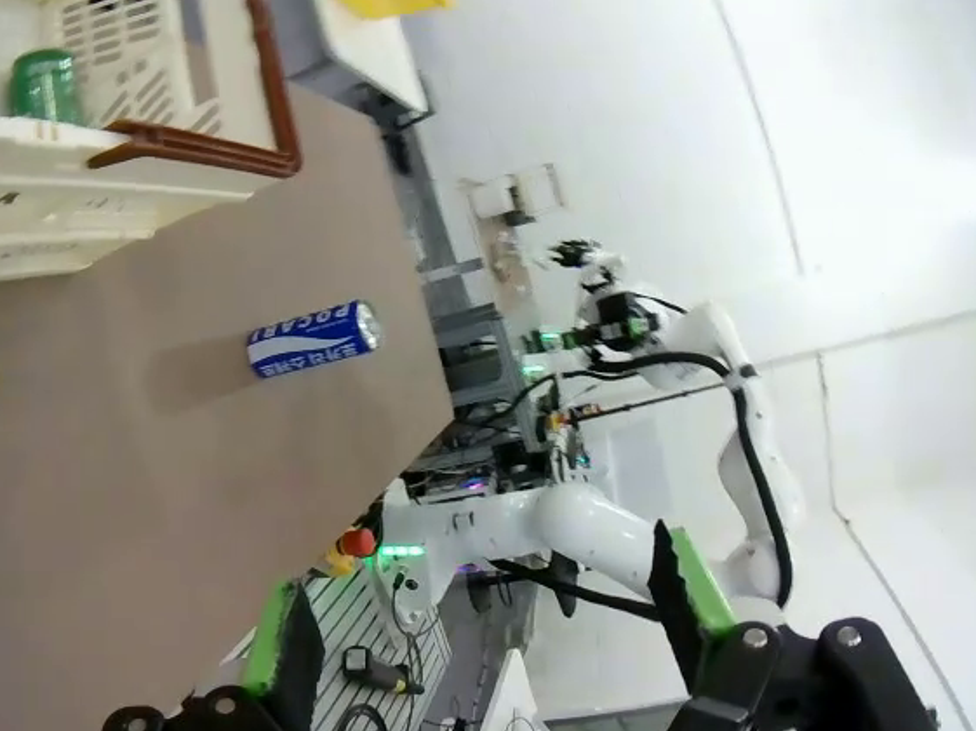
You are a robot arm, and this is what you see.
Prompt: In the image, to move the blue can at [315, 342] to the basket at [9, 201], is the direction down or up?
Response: up

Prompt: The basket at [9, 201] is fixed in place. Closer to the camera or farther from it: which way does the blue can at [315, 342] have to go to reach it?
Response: closer

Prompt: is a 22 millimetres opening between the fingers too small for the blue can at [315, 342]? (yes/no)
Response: yes

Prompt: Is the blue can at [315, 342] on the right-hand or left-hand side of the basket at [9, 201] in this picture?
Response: right

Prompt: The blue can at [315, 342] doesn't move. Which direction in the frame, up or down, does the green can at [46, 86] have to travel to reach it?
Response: down

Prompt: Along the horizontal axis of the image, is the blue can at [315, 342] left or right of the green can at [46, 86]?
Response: right

